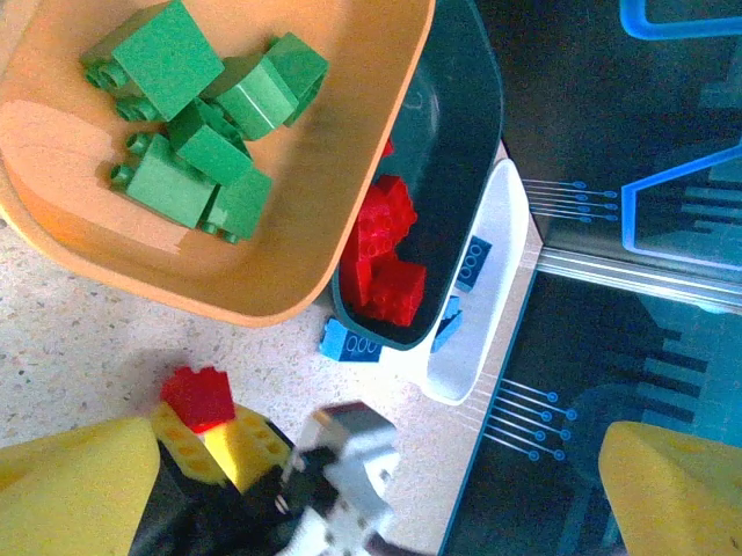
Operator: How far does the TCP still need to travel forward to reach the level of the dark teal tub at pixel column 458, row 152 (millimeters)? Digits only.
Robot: 357
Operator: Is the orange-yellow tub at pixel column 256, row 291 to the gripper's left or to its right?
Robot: left
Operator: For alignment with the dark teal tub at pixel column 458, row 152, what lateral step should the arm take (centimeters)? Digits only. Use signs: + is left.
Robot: -7.3
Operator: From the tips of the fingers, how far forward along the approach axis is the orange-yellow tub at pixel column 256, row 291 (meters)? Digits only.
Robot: 0.141
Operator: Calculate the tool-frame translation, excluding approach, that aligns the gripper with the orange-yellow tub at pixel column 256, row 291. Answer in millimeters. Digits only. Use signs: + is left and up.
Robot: [64, -42]
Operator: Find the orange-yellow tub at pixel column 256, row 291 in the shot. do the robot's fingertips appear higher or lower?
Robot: lower
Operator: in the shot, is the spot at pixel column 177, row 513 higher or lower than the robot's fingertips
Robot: lower
